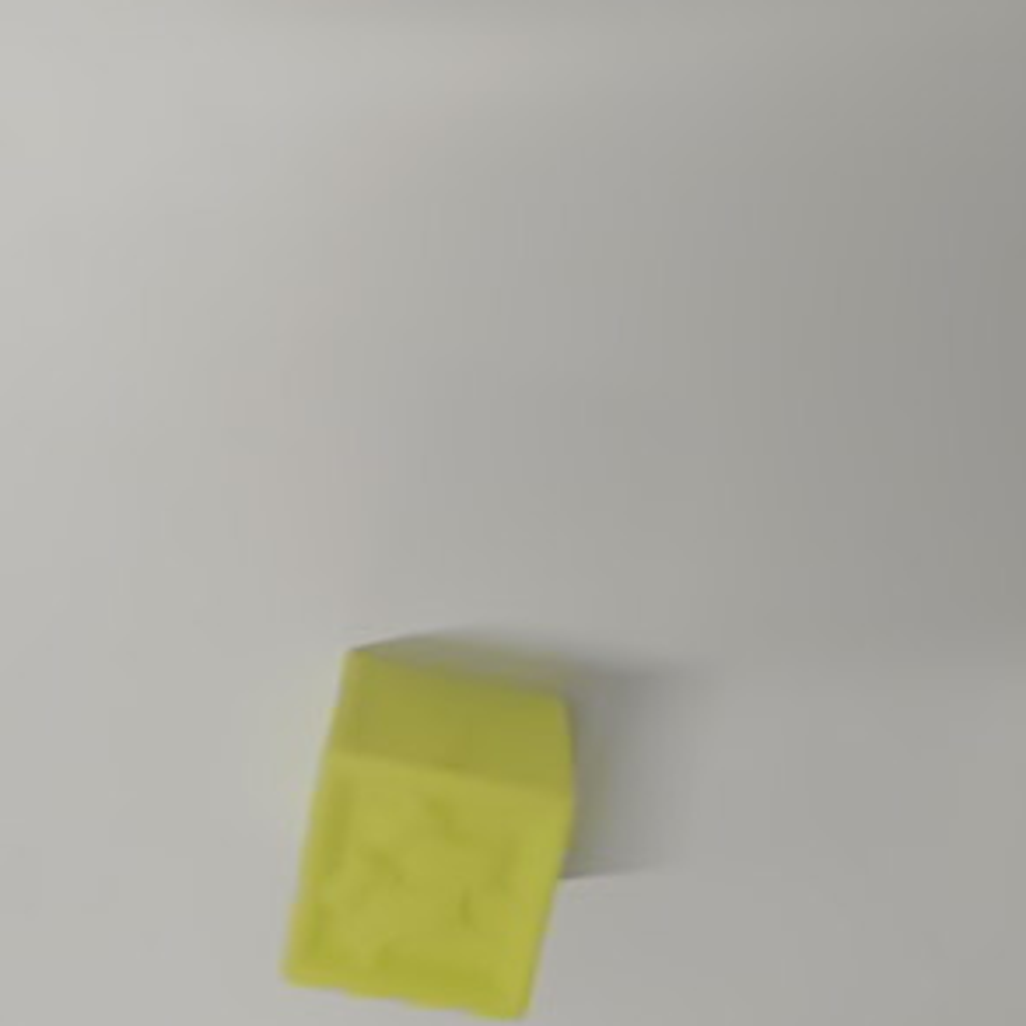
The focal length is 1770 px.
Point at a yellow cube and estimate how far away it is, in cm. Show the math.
Pixel: (439, 838)
Edges: (405, 999), (470, 673)
Apparent span = sqrt((470 - 405)**2 + (999 - 673)**2) = 332 px
Physical span ~ 7.4 cm
Distance from the camera = focal length * physical span / apparent span = 1770 * 7.4 / 332 = 39.5 cm
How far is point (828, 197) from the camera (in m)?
0.394
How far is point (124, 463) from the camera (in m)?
0.411
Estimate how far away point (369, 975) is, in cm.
38.3
